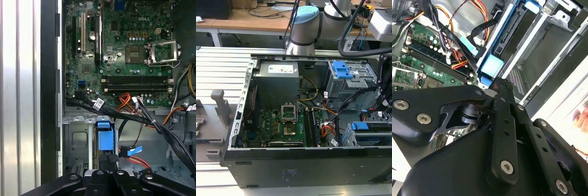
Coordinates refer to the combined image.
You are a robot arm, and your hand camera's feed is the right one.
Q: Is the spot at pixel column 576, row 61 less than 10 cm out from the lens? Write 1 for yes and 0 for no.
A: 0
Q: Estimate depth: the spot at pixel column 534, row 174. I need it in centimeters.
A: 7.5 cm
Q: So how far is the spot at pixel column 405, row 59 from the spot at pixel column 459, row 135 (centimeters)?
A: 25.2 cm
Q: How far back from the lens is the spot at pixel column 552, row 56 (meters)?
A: 0.246 m
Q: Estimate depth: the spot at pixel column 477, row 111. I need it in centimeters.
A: 11.1 cm
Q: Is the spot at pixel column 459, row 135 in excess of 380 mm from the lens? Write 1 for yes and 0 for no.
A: 1
